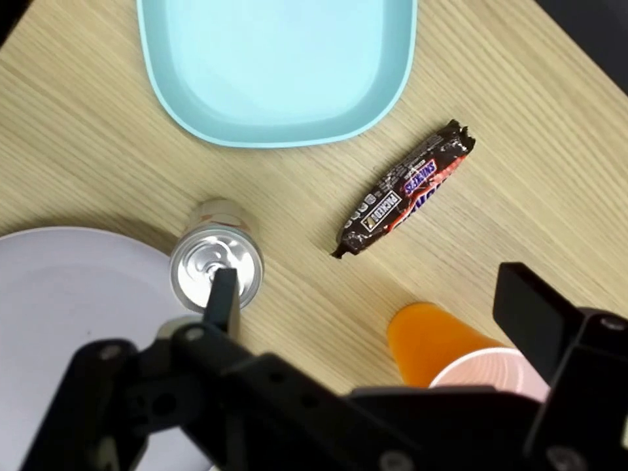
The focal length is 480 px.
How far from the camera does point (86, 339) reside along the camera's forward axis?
0.373m

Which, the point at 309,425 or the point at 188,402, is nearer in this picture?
the point at 309,425

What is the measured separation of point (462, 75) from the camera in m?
0.378

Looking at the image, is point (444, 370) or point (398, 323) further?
point (398, 323)

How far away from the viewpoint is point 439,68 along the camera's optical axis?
374 millimetres

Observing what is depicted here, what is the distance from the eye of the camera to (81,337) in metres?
0.372

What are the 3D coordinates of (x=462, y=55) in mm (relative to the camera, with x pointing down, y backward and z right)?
(-138, -375, 114)

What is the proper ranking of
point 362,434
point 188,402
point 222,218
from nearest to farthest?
1. point 362,434
2. point 188,402
3. point 222,218

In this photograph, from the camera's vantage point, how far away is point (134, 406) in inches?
3.95

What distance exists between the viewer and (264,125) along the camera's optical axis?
14.07 inches

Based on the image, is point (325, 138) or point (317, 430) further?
point (325, 138)

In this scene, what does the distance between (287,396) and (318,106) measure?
30.7 centimetres

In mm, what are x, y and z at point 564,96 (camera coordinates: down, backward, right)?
(-111, -397, 199)

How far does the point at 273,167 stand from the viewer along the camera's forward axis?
0.370m

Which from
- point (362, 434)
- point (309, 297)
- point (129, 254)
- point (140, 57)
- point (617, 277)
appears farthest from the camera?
point (617, 277)

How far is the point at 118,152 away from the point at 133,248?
7.3cm

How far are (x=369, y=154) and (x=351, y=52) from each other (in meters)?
0.078

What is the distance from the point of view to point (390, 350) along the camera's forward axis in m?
0.425

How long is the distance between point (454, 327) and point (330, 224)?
12.1 cm

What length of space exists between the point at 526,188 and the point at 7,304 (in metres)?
0.427

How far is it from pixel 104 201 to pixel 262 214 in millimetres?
122

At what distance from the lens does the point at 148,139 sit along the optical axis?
349 millimetres

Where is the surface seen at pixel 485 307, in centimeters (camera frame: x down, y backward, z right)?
(6.2, -43.0, 14.9)
